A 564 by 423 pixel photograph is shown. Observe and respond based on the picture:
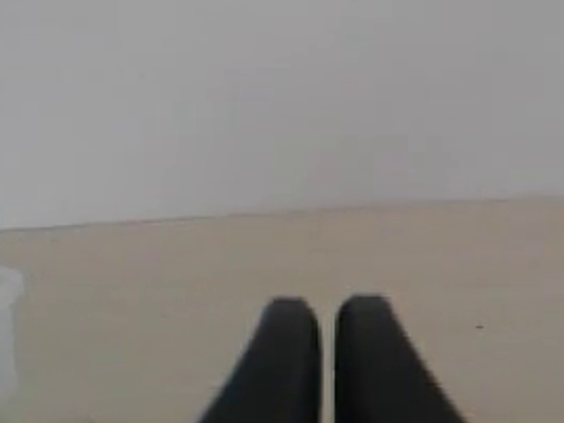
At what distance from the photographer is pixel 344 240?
71.0 centimetres

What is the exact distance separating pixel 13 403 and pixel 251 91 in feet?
0.784

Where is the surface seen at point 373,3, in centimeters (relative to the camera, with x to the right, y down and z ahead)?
(5.8, -13.2, 64.7)

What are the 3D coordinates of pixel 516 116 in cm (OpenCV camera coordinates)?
(15.8, -6.3, 69.0)

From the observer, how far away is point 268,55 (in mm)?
659

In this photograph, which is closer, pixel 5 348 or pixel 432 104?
pixel 5 348

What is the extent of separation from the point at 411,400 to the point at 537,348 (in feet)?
1.669

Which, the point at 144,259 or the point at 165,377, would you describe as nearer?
the point at 165,377

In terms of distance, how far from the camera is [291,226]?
2.408 feet

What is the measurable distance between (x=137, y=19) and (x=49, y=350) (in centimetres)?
20.4

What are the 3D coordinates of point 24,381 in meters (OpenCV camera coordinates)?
(-0.135, 0.088, 0.572)

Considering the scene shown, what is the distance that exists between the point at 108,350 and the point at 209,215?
0.148m

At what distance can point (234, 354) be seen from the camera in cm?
58.8

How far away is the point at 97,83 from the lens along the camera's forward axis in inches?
26.04

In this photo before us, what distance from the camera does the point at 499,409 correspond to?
0.534 metres

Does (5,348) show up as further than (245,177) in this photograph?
No

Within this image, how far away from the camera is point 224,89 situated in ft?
2.194

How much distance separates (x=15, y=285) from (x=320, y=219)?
251mm

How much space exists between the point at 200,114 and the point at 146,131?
0.122 feet

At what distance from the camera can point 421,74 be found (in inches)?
26.46

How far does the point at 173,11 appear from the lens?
25.27 inches
